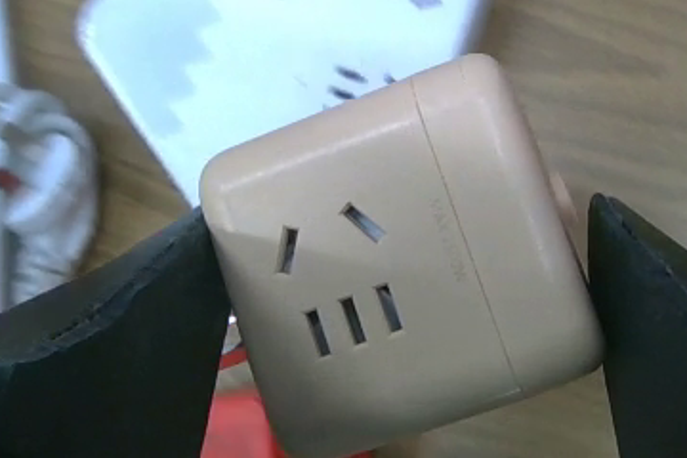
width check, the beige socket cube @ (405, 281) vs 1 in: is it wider Yes.
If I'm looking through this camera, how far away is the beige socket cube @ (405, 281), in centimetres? 12.3 cm.
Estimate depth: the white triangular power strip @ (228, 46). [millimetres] 228 mm.
